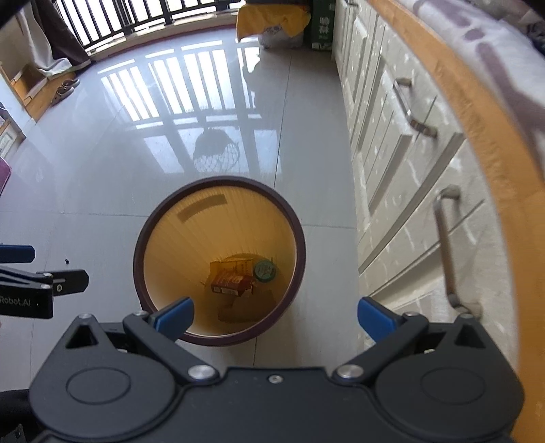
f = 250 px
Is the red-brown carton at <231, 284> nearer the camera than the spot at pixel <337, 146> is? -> Yes.
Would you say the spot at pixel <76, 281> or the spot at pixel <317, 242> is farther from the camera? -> That's the spot at pixel <317, 242>.
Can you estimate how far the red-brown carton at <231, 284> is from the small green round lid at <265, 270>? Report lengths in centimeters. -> Straight line: 9.6 cm.
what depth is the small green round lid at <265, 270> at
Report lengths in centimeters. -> Around 56.5 cm.
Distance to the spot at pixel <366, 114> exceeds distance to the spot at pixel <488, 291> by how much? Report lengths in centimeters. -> 34.1 cm.
